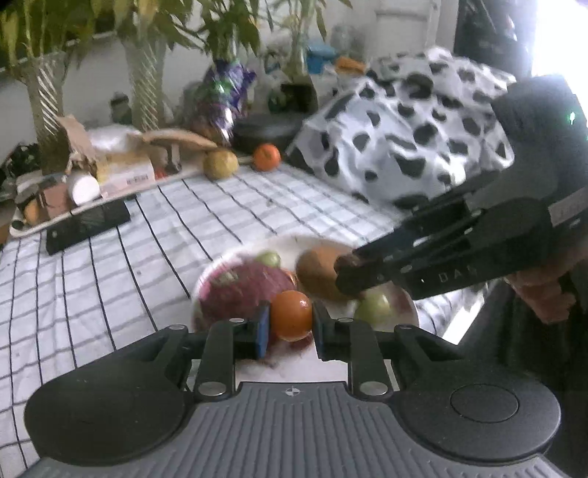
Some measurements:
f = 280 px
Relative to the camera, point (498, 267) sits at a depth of 9.9cm.
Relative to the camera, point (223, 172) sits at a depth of 45.7cm.
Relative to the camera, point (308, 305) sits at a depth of 14.3cm.
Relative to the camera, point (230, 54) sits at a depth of 54.2cm.
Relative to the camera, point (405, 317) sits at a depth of 23.2cm.
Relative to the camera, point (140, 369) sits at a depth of 6.2cm.
